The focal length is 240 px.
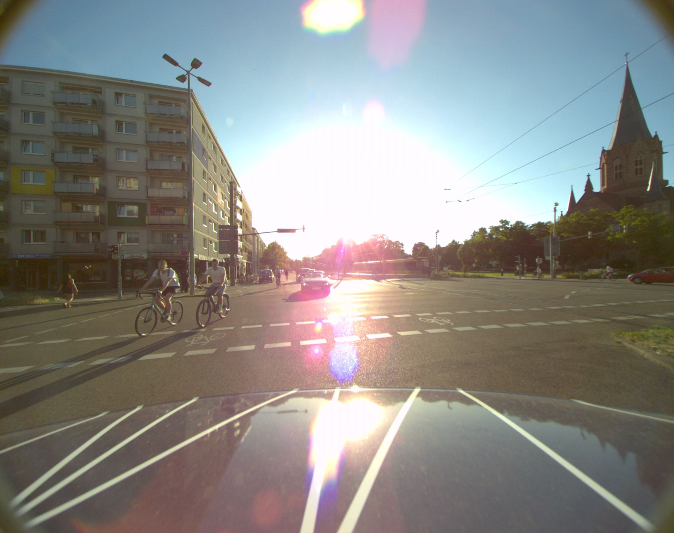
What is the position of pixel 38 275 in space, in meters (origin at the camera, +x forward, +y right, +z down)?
(29.82, -37.74, 0.75)

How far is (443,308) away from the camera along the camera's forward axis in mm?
8972

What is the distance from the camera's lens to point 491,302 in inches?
419

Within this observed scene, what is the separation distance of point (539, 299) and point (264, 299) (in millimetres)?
13394

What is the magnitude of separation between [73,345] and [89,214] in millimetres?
25154

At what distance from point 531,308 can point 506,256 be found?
80.8m

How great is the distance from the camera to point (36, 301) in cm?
1283

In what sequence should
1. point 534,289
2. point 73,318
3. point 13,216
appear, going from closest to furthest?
1. point 73,318
2. point 534,289
3. point 13,216

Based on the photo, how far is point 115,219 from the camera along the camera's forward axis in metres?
23.7

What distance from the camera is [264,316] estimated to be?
8.13 metres

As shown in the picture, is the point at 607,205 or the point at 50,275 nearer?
the point at 50,275

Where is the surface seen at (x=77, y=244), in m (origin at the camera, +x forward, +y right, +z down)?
(22.27, -24.49, -2.28)

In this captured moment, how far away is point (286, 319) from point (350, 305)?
3300mm

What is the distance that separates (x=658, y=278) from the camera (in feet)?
63.5

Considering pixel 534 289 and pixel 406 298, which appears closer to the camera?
pixel 406 298

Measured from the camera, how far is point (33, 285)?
2494cm

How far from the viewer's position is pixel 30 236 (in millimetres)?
22579

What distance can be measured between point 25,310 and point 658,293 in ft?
106

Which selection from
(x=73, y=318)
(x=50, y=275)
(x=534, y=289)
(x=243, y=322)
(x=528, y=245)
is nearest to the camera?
(x=243, y=322)

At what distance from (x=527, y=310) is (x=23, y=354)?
1404cm

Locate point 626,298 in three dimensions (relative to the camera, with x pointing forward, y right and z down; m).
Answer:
(10.51, 12.79, 1.31)

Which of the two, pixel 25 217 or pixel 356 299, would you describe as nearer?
pixel 356 299

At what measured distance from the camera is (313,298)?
12.5 m
